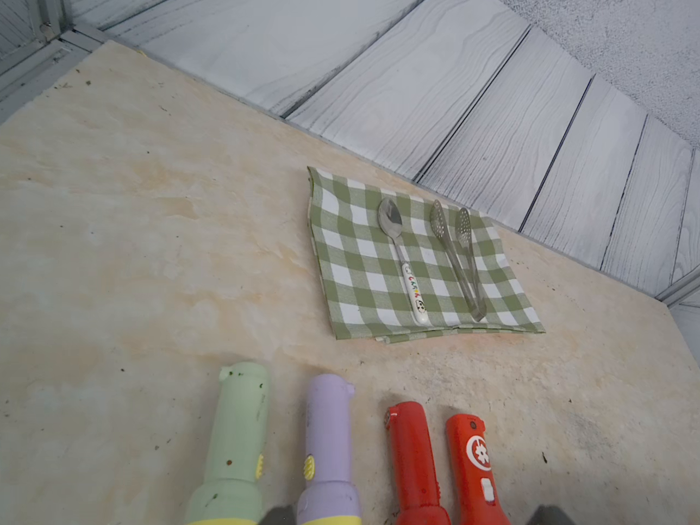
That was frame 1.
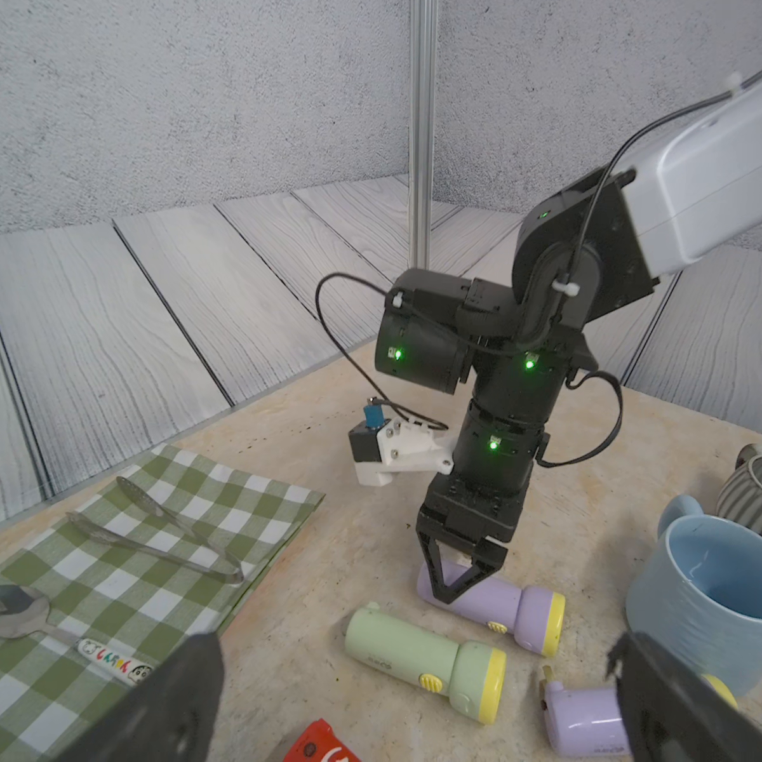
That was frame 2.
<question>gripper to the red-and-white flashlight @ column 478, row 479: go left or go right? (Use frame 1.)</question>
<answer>right</answer>
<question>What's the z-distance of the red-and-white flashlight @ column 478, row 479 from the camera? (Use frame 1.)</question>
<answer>320 mm</answer>
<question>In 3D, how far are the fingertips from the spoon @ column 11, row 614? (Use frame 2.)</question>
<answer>402 mm</answer>
